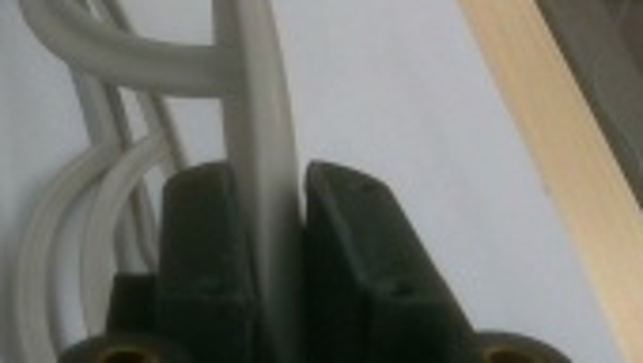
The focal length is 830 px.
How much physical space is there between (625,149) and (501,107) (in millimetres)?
1431

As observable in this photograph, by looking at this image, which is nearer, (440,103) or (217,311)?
(217,311)

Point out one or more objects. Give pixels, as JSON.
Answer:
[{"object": "pale grey plastic hanger", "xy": [262, 122]}]

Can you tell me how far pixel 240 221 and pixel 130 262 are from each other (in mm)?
186

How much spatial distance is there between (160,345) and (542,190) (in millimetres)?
366

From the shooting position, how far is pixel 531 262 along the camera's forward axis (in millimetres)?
387

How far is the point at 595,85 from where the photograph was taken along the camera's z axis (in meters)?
1.816

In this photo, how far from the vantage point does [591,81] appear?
5.952 ft

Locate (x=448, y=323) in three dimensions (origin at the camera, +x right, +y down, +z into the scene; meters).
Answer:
(0.011, 0.013, 0.076)

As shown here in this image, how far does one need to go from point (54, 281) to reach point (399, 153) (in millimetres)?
173

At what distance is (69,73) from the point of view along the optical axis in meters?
0.298

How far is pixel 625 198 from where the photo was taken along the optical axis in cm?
47.8

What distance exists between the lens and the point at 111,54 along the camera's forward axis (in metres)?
0.120

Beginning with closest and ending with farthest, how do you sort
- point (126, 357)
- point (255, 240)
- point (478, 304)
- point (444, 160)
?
point (126, 357)
point (255, 240)
point (478, 304)
point (444, 160)

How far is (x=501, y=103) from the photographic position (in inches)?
16.85

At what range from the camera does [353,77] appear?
0.382 m

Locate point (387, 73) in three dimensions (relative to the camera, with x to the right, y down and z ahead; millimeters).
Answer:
(29, -51, 395)

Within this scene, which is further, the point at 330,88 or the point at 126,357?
the point at 330,88
